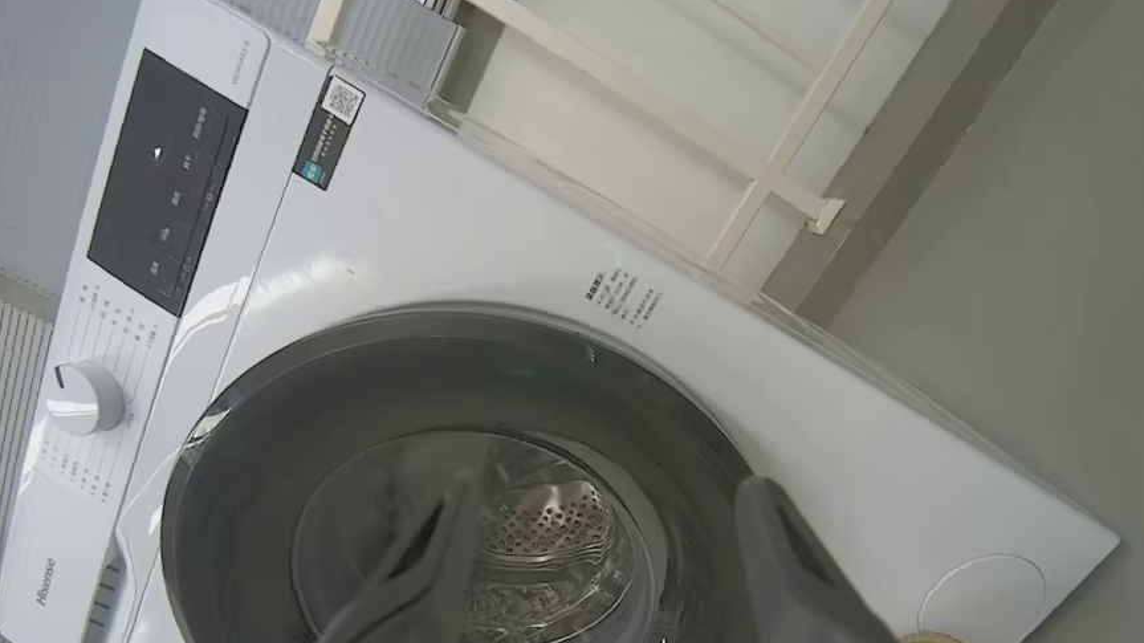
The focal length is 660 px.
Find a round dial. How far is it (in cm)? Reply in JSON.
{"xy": [86, 397], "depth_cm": 46.9}
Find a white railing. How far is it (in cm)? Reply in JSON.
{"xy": [822, 88], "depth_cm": 113.2}
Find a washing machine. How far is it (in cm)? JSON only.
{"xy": [357, 291], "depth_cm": 43.5}
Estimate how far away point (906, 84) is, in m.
1.215
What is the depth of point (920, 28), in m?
1.217
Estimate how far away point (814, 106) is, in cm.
114.3
